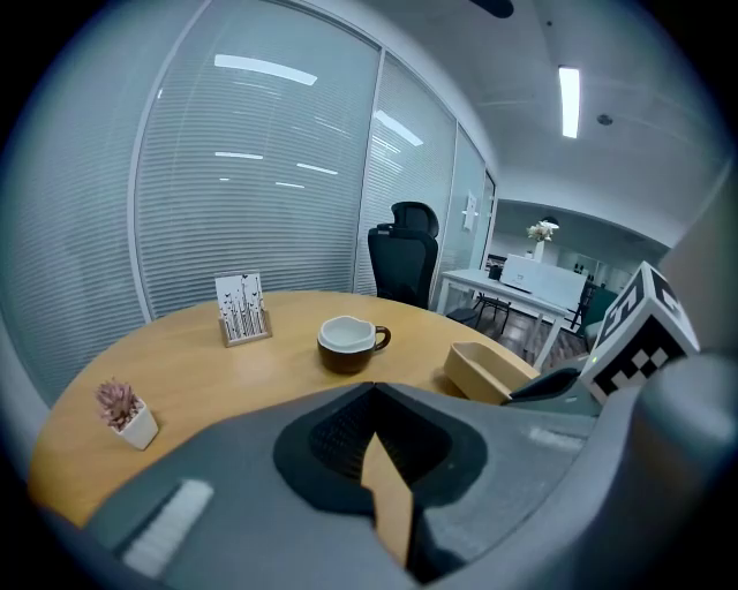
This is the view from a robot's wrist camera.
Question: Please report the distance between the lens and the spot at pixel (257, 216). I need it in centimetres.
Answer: 61.4 cm

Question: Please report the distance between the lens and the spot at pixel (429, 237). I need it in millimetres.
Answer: 617 mm

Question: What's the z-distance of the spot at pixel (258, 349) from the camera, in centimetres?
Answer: 29.0 cm

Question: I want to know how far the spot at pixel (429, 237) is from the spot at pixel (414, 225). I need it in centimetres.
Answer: 18.3 cm

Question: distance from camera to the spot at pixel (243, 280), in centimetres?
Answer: 29.7 cm

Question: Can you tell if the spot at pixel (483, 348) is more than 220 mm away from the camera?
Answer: yes

